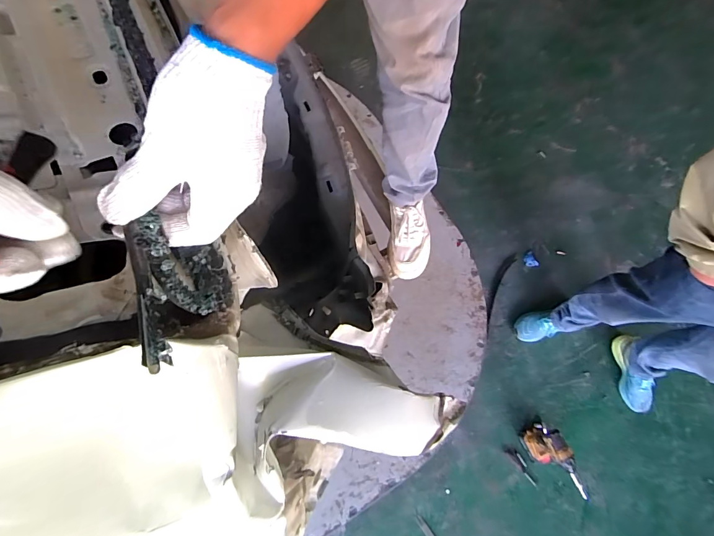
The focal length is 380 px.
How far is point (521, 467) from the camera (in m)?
1.39
